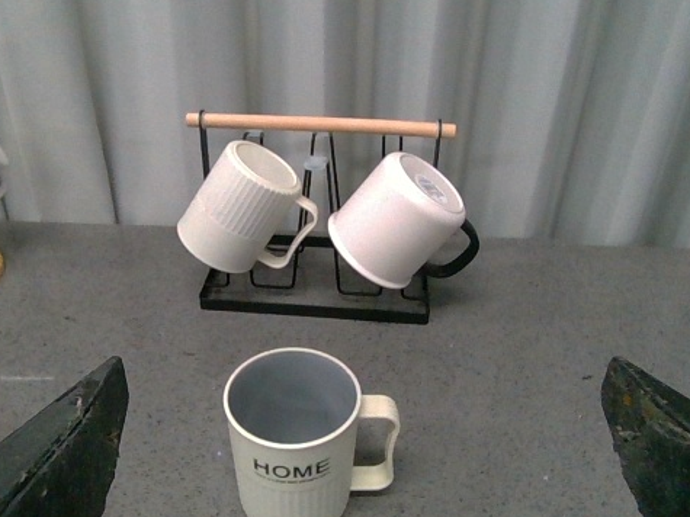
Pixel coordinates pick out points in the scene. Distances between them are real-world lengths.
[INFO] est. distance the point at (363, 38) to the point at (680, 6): 31.1 centimeters
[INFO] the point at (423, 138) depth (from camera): 55.4 centimeters
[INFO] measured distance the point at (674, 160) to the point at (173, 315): 58.3 centimeters
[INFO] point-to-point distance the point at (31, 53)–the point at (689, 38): 67.1 centimeters
